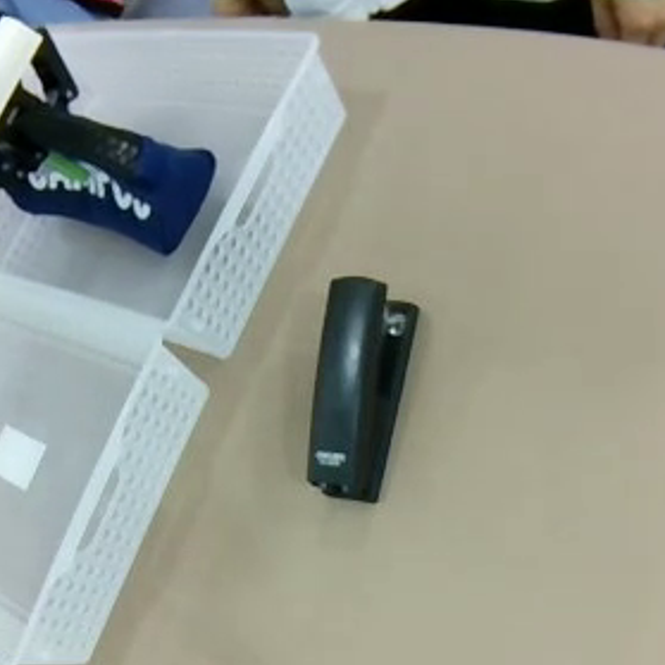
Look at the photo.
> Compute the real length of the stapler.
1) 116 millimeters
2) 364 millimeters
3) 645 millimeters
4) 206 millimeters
1
